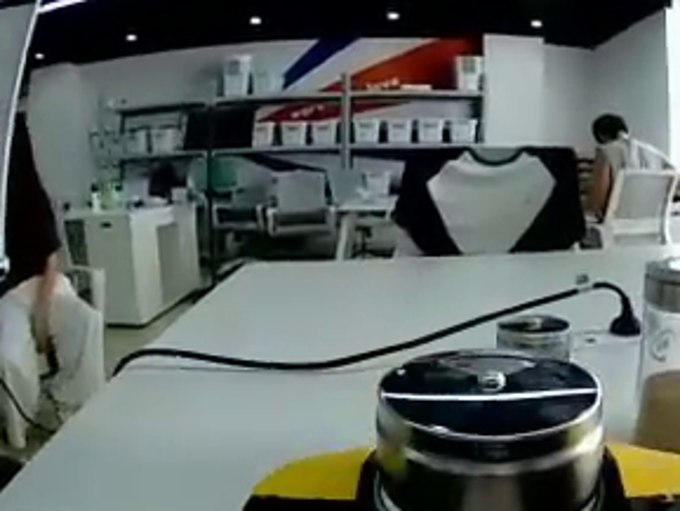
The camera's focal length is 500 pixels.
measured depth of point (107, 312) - 3.12m.
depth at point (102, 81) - 5.26m.
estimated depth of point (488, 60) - 4.68m.
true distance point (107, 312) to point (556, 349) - 3.38m.
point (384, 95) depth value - 4.83m.
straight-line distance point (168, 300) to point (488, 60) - 3.81m.
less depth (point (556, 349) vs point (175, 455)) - Point (556, 349).
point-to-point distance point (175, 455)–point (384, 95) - 4.88m.
